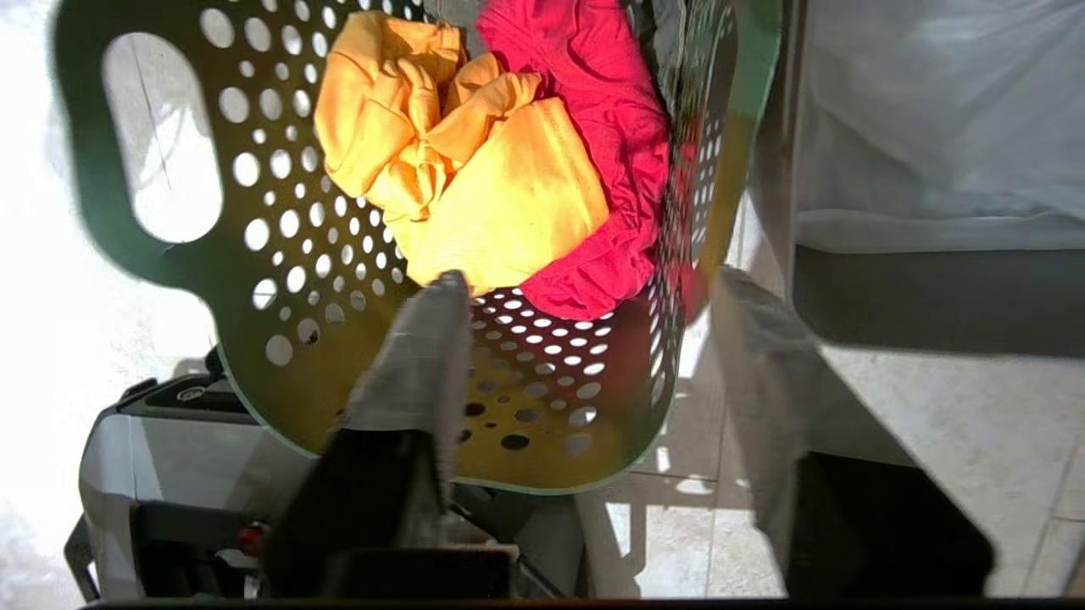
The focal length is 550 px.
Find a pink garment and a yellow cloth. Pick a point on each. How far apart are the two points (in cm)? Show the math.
Pink garment: at (563, 39), depth ≈ 40.2 cm
Yellow cloth: at (472, 168), depth ≈ 40.5 cm
Offset in the image plane ≈ 11.7 cm
Depth offset = 40.5 − 40.2 = 0.3 cm
Straight-line distance = √(offset in the image plane² + depth offset²) = √(11.7² + 0.3²) = 11.7 cm
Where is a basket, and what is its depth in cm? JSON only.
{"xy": [303, 286], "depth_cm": 40.7}
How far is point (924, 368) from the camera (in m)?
0.531
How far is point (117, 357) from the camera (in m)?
0.776
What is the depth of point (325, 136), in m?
0.397
